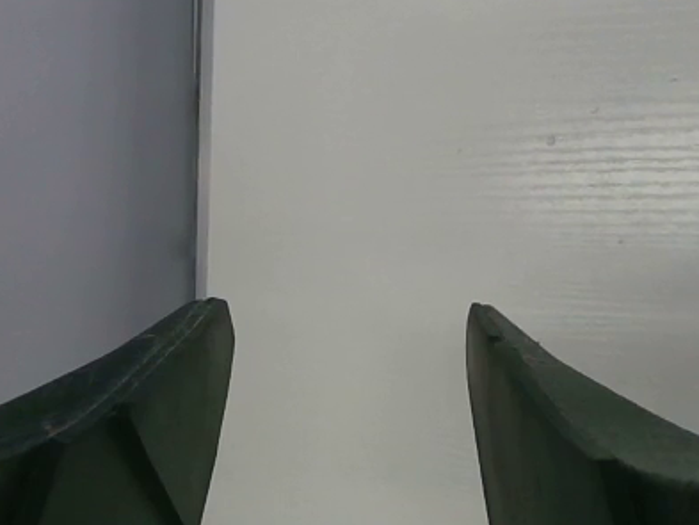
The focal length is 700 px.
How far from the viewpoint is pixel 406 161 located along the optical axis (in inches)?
12.52

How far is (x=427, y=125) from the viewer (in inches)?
12.29

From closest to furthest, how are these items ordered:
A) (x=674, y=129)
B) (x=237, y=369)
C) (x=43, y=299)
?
(x=674, y=129), (x=43, y=299), (x=237, y=369)

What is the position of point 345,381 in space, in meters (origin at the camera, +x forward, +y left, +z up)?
(0.336, 0.002, -0.057)

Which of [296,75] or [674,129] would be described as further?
[296,75]

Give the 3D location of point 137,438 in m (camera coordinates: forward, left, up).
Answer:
(0.093, 0.028, -0.023)

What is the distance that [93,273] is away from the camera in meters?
0.358

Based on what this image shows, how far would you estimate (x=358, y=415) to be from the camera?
1.092 feet

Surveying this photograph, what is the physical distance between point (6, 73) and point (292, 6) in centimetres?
13.7

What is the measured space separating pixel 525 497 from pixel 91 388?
2.31 inches

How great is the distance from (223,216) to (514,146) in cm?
15.7

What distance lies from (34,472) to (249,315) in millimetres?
296

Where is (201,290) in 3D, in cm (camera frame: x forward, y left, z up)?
(39.1, 8.2, -1.6)

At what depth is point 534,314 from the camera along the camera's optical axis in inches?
11.49

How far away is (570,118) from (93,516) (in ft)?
0.826

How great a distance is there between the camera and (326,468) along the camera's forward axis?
13.46 inches

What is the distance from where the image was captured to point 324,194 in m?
0.339

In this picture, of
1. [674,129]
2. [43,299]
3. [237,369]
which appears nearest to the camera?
[674,129]

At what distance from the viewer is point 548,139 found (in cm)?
28.7

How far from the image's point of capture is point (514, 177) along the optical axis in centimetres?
29.4

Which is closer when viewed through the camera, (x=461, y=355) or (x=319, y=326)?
(x=461, y=355)

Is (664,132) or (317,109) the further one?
(317,109)

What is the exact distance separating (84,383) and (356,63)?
260mm
